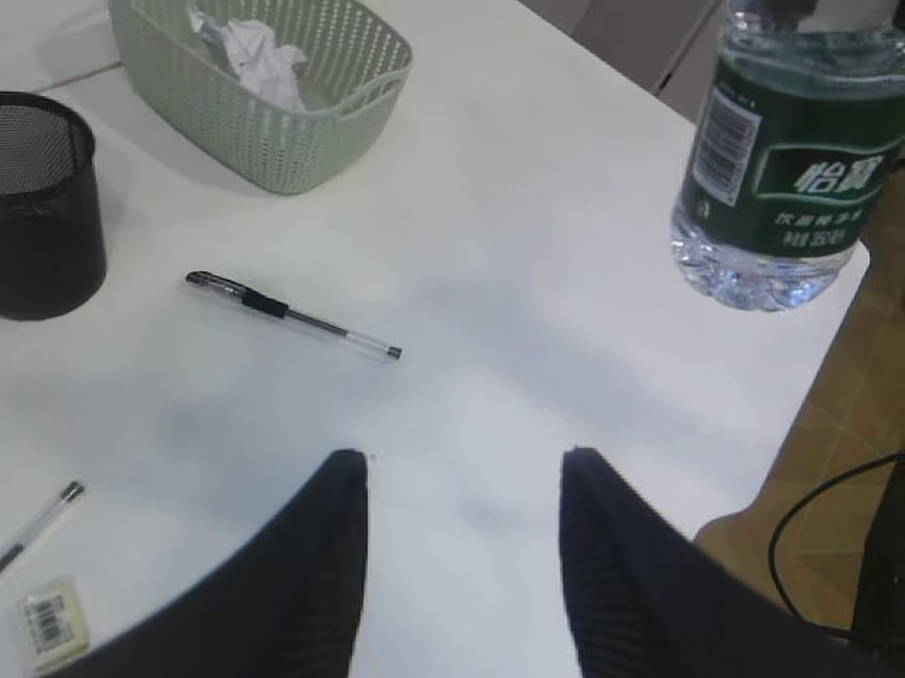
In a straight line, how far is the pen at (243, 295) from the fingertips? approx. 15.0 inches
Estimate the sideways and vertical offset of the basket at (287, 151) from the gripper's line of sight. left: 4.8 inches, up: 0.2 inches
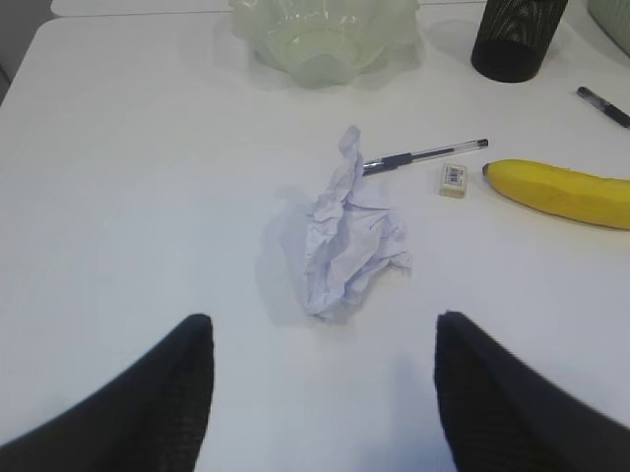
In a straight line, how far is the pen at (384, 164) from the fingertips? approx. 14.5 inches
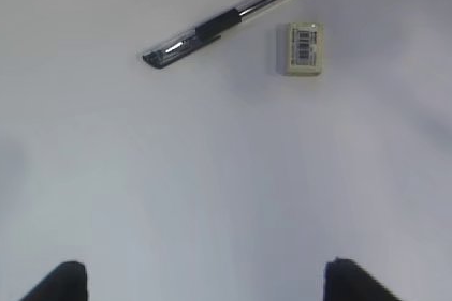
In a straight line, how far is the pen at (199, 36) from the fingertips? approx. 9.7 inches
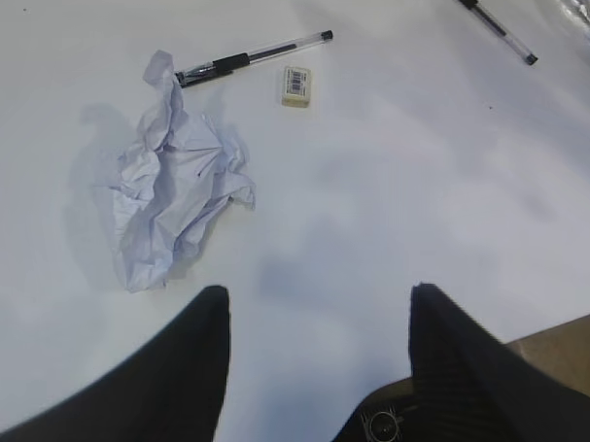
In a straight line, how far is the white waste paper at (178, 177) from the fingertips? approx. 7.9 inches
